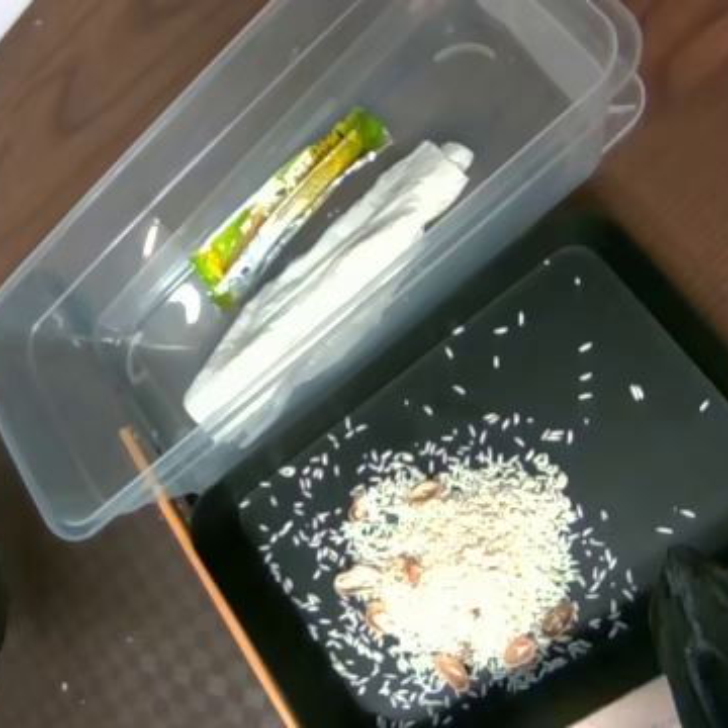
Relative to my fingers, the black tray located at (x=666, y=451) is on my right.
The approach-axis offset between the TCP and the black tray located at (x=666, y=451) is 19.2 centimeters.
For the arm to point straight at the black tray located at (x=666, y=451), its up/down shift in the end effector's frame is 9.6 centimeters down.
